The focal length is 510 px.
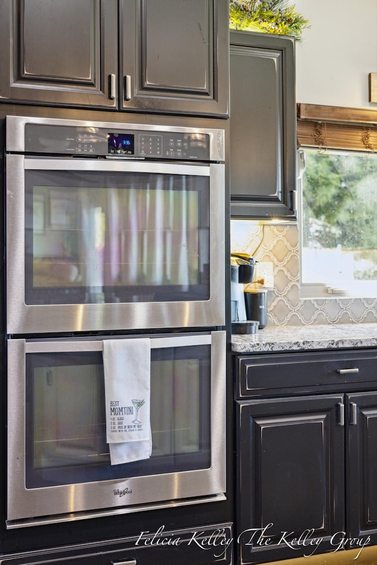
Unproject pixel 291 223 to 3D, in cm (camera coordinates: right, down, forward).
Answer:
(48, -28, 240)

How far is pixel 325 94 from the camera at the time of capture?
2746mm

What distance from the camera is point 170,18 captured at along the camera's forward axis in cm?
188

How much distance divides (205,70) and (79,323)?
3.45 ft

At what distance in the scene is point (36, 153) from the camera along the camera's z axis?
1738 millimetres

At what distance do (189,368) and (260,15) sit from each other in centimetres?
162

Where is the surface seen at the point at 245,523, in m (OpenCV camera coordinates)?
(0.22, 0.91, 1.93)

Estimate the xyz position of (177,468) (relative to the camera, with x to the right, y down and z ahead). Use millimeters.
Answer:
(-42, 680, 1868)

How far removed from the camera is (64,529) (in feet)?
5.76

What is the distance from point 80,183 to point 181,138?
0.40 m

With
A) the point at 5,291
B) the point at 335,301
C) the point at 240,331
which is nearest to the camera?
the point at 5,291

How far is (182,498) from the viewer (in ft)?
6.15

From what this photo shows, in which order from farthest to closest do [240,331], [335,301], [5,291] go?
[335,301]
[240,331]
[5,291]

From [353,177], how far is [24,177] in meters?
1.94

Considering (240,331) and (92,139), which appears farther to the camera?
(240,331)

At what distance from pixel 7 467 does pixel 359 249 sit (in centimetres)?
217

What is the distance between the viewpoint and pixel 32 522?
1.71 m

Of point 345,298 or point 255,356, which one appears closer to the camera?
point 255,356

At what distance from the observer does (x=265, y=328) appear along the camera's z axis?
2561mm

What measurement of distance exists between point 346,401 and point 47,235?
132cm

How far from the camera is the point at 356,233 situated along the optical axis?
2.93 metres

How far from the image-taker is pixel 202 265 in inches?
74.4

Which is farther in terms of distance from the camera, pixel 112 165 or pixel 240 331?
pixel 240 331
